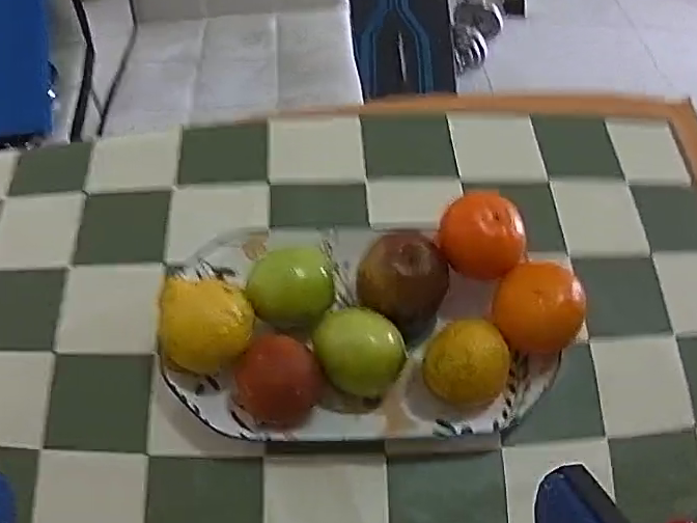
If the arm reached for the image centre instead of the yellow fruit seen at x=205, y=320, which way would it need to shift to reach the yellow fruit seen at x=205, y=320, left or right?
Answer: left
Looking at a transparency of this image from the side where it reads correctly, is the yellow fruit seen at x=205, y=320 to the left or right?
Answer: left
